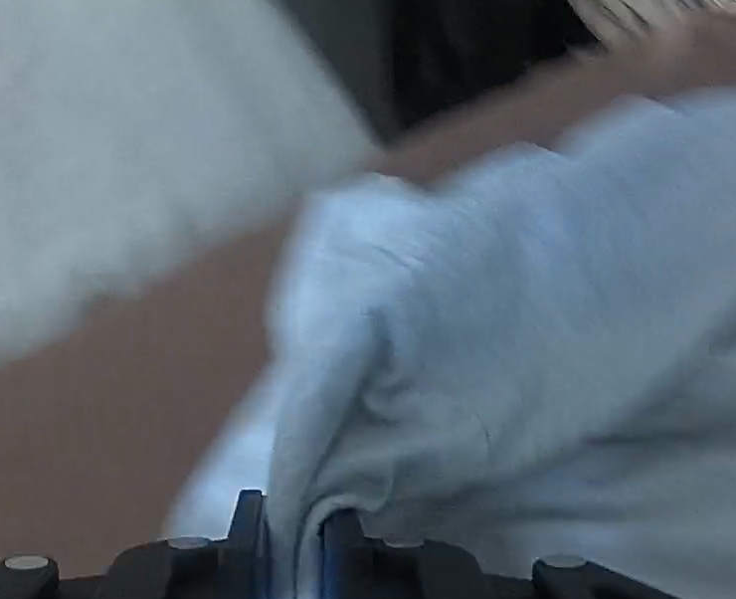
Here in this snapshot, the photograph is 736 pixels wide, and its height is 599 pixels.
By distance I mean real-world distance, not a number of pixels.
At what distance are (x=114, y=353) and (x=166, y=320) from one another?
0.97 inches

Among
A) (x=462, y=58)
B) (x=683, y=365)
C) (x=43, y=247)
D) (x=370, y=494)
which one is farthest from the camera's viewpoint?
(x=462, y=58)

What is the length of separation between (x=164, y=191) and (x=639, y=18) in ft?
1.66

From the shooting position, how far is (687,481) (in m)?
0.18

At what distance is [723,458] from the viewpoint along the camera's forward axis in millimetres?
181

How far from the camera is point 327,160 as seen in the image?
497 mm

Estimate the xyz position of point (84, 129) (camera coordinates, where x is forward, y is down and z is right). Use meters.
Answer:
(0.408, -0.104, -0.165)

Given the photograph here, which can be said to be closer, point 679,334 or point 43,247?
point 679,334

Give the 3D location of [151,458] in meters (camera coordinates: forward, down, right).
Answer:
(0.229, 0.051, -0.070)

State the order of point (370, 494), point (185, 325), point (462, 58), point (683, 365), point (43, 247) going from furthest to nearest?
point (462, 58)
point (43, 247)
point (185, 325)
point (683, 365)
point (370, 494)

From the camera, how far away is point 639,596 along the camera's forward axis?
0.09m

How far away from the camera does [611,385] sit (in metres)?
0.18

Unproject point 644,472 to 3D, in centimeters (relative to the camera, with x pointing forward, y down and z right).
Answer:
(18.1, 4.3, 7.4)

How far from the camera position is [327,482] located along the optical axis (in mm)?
138

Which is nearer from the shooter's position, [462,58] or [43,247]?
[43,247]

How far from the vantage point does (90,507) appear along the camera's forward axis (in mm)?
219

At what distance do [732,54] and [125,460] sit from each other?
13.48 inches

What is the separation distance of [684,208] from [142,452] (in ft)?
0.62

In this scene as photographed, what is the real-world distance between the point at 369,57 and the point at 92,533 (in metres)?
0.56

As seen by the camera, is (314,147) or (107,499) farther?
(314,147)

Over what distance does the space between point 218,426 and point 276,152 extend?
27.3 centimetres

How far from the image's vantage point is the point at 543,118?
0.33 m

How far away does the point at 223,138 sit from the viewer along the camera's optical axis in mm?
449
